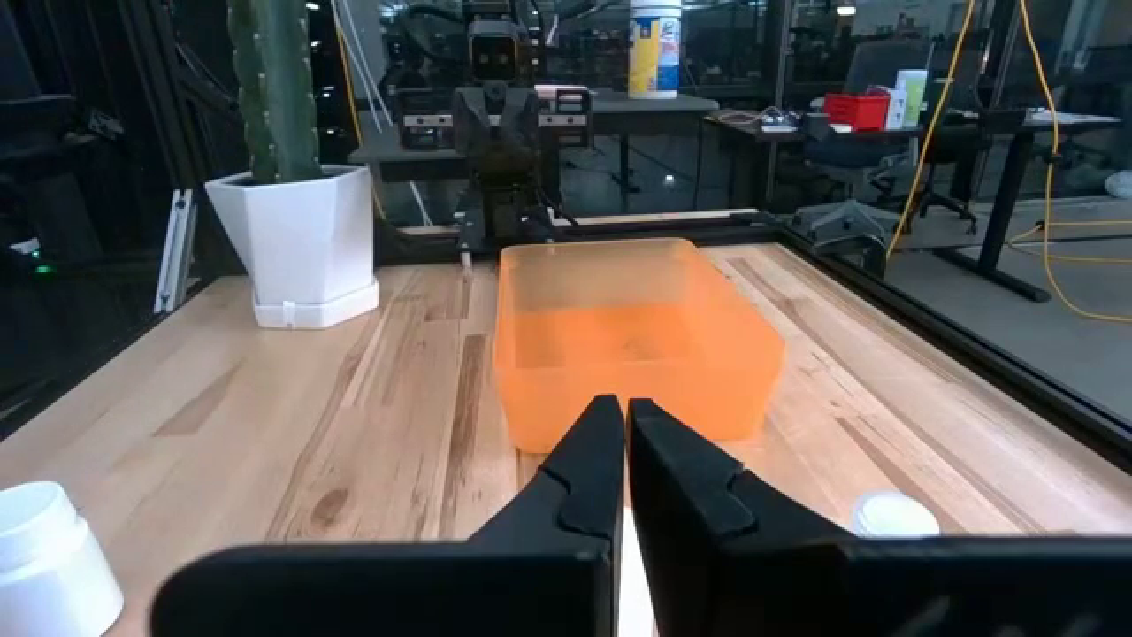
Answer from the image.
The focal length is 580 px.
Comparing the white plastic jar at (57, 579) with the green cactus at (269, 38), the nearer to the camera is the white plastic jar.
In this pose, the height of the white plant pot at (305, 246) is 0.135 metres.
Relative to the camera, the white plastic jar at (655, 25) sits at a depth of 1.164 metres.
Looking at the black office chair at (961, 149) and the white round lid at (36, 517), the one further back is the black office chair.
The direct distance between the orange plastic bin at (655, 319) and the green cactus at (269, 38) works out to 0.419 metres.
